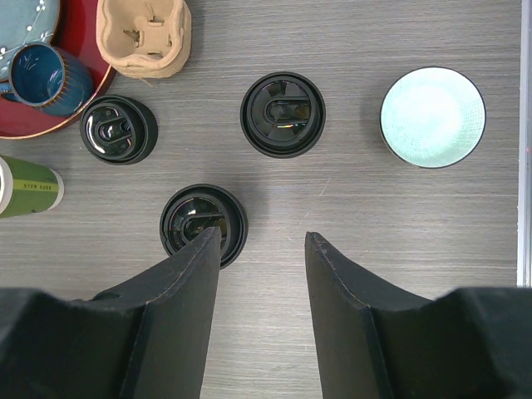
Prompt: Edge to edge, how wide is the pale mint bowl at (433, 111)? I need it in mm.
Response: about 110 mm

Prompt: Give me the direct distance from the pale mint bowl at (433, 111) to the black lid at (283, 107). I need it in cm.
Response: about 19.4 cm

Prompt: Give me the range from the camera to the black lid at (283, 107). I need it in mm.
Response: about 326 mm

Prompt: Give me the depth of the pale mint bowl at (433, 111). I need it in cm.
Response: about 38.9 cm

